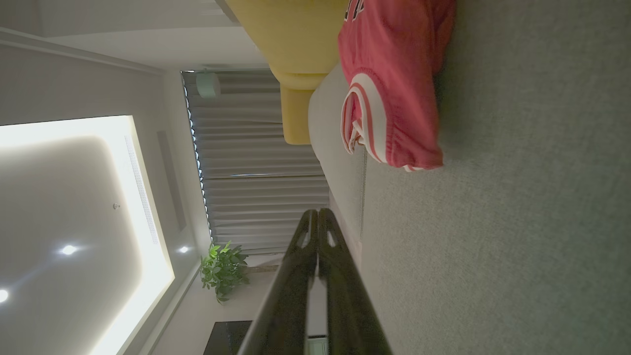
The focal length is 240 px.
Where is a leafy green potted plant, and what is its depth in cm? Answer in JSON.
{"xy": [223, 268], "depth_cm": 341.3}
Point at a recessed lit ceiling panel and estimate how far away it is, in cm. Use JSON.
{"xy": [74, 222], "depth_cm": 201.9}
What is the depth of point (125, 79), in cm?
260.9
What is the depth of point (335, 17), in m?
0.521
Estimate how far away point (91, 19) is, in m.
1.477
